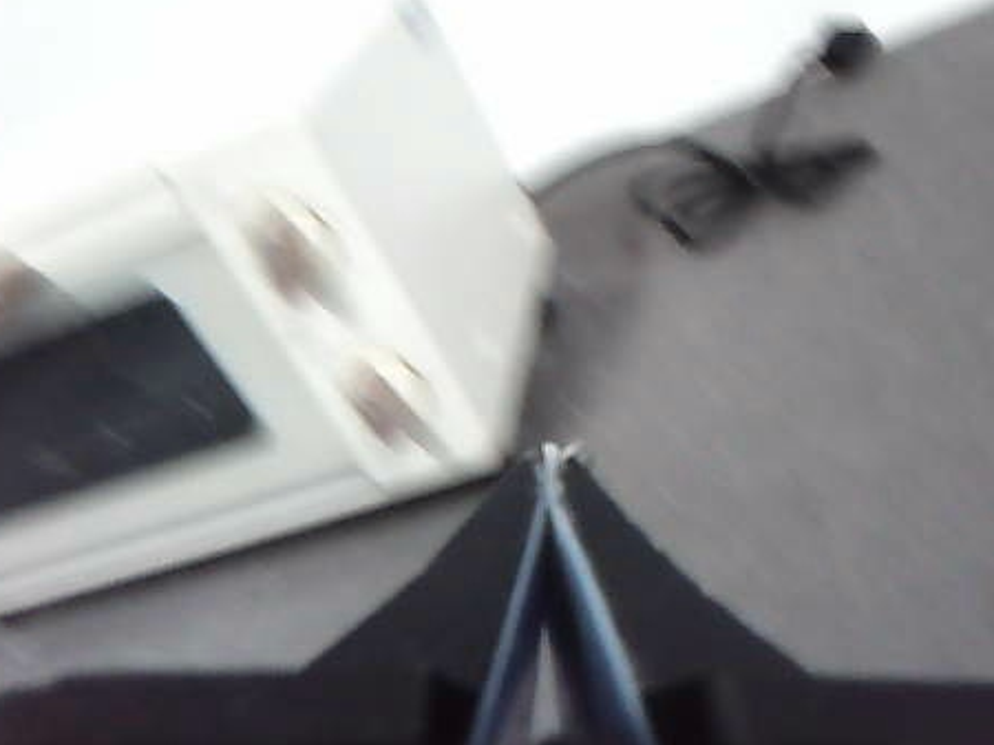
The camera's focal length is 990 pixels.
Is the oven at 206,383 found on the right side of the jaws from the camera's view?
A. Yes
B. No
B
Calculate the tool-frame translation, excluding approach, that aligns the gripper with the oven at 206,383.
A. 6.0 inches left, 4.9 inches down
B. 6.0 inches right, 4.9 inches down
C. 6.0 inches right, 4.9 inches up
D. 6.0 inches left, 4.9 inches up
A
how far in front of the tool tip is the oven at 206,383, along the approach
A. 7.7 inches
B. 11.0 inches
B
